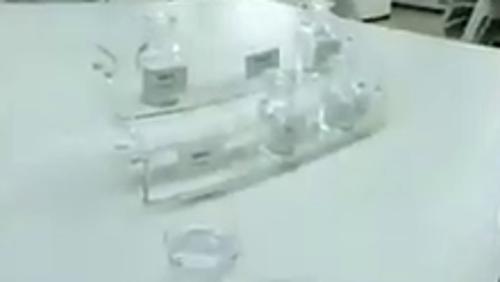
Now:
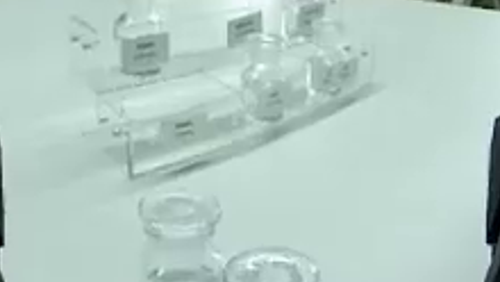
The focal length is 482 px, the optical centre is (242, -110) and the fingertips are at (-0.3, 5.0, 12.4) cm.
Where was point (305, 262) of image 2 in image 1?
out of view
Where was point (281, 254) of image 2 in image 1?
out of view
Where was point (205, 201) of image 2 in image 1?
[226, 235]
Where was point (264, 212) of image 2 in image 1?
[278, 243]
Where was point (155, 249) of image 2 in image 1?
[174, 276]
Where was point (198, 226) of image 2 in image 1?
[219, 258]
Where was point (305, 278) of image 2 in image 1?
out of view
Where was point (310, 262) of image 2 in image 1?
out of view
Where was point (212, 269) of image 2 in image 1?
out of view
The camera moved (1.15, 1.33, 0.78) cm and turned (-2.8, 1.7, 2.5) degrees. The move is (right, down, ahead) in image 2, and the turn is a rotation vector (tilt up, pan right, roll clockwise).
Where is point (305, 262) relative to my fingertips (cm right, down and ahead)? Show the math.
Same point in image 1: out of view, so can't triangulate
Estimated depth: about 15.2 cm
Right of the camera: about 2.6 cm
Down from the camera: about 15.2 cm
Offset = (right, down, depth) - fingertips = (2.6, 15.2, 15.2) - (-0.3, 5.0, 12.4) = (2.9, 10.2, 2.8) cm
Is that point where the fingertips would close? no
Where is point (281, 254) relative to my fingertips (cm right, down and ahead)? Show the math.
Same point in image 1: out of view, so can't triangulate
Estimated depth: about 15.7 cm
Right of the camera: about 1.6 cm
Down from the camera: about 15.0 cm
Offset = (right, down, depth) - fingertips = (1.6, 15.0, 15.7) - (-0.3, 5.0, 12.4) = (1.9, 10.0, 3.3) cm
Is that point where the fingertips would close? no
